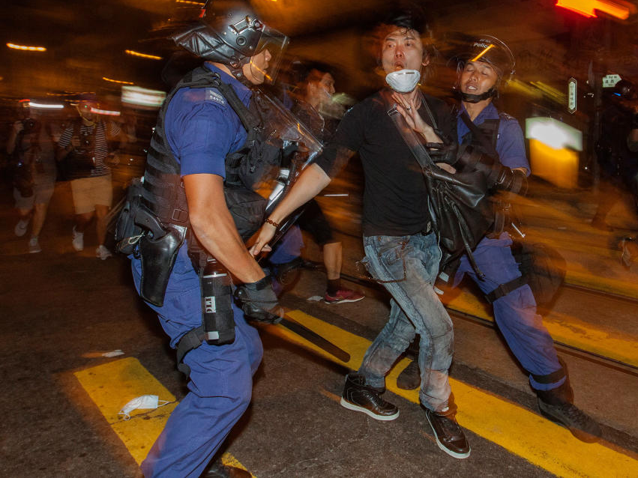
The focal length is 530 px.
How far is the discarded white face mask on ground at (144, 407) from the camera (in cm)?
327.3
